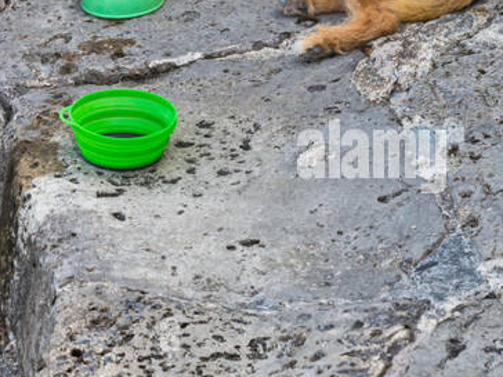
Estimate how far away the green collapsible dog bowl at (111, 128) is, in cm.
697.7
